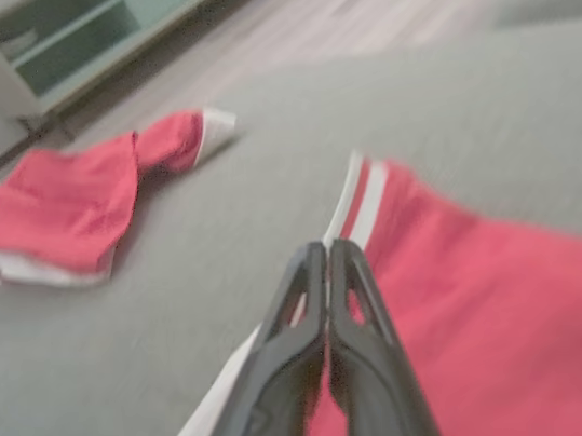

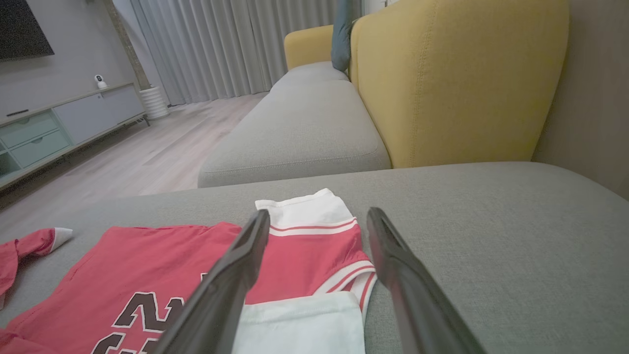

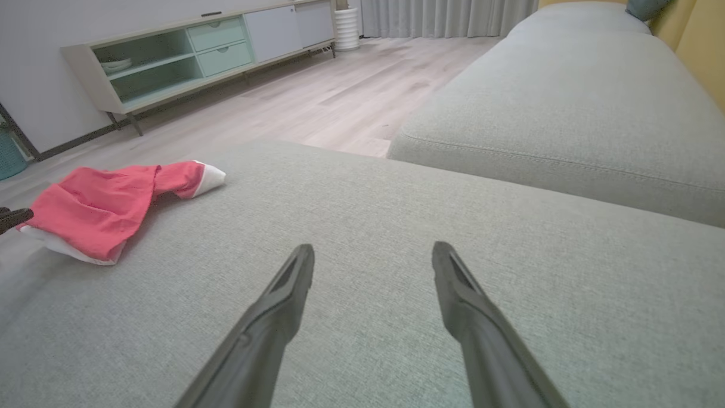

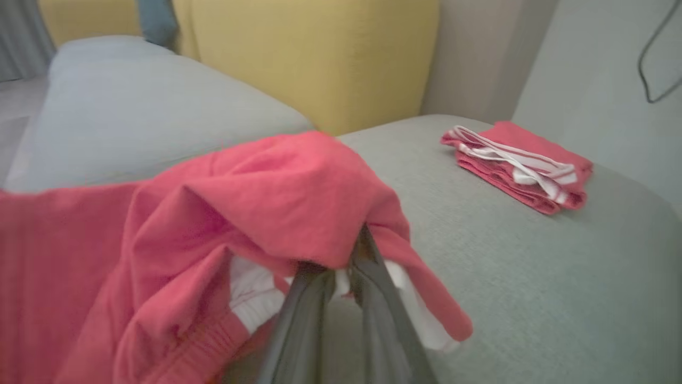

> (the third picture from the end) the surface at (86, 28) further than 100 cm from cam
Yes.
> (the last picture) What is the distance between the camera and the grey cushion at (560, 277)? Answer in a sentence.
That's 23.4 cm.
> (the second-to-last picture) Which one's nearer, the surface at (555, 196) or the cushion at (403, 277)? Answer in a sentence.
The cushion at (403, 277) is closest.
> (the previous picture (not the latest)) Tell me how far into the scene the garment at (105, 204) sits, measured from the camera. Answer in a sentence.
That's 31.7 cm.
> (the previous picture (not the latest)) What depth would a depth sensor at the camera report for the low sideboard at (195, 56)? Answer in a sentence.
The low sideboard at (195, 56) sits about 194.3 cm away.
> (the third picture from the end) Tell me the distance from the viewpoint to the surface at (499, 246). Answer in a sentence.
I'd estimate 27.4 cm.
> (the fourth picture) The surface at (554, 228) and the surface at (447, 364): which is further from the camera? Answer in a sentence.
The surface at (554, 228) is the farther one.
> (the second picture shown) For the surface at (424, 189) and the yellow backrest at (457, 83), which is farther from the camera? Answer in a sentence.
The yellow backrest at (457, 83) sits farther back.
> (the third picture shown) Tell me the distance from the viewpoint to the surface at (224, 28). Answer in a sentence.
It's about 205.7 cm away.
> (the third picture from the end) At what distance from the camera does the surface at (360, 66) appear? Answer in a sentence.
The surface at (360, 66) sits about 126.4 cm away.
